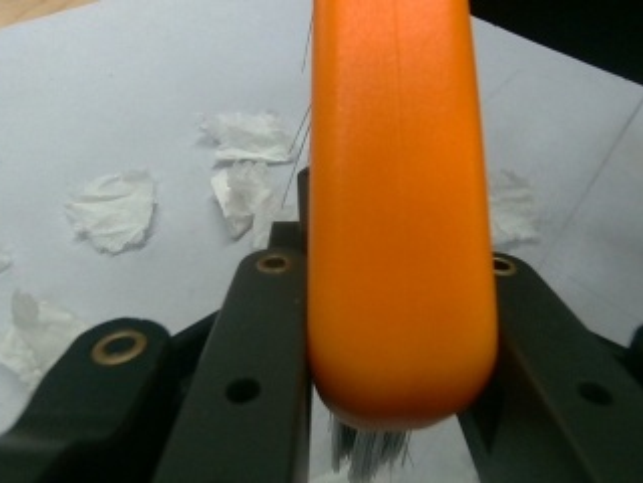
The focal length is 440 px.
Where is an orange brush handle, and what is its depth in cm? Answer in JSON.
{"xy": [400, 276], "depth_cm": 6.6}
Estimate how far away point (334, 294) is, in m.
0.066
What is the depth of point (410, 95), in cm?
7.2
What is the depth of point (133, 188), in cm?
23.1
